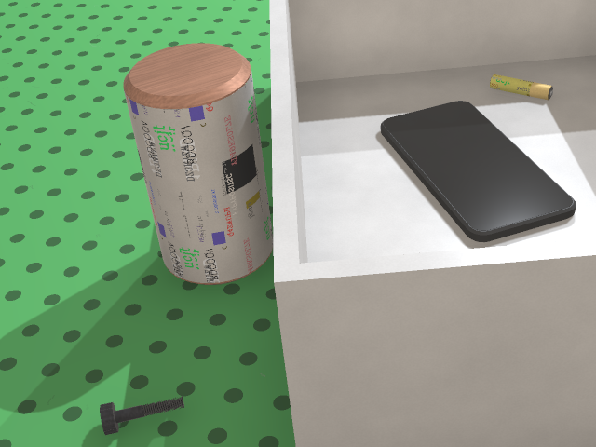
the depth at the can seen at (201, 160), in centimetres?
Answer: approx. 43.4 centimeters
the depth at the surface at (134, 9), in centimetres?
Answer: approx. 82.0 centimeters
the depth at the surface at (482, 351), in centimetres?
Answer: approx. 32.8 centimeters
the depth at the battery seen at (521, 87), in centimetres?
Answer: approx. 61.8 centimeters
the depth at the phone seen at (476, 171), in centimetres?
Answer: approx. 53.7 centimeters
